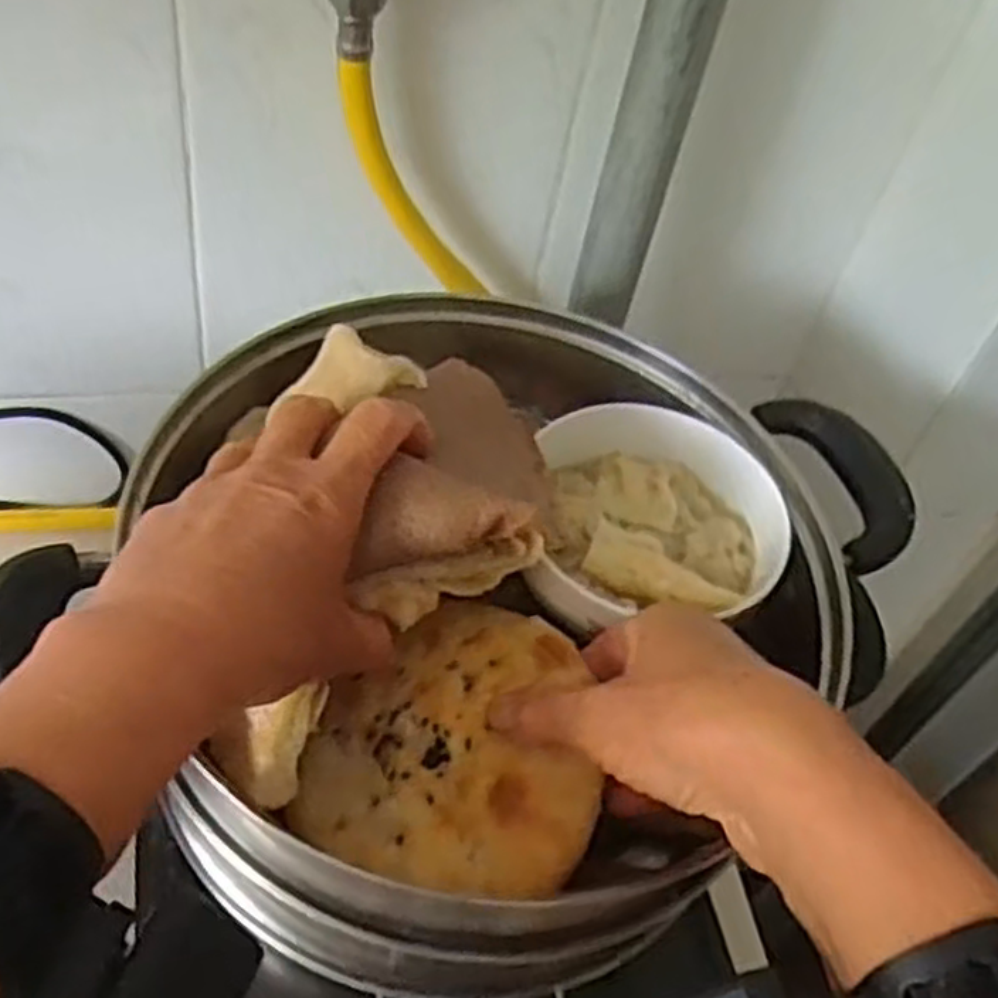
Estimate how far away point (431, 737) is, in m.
0.378
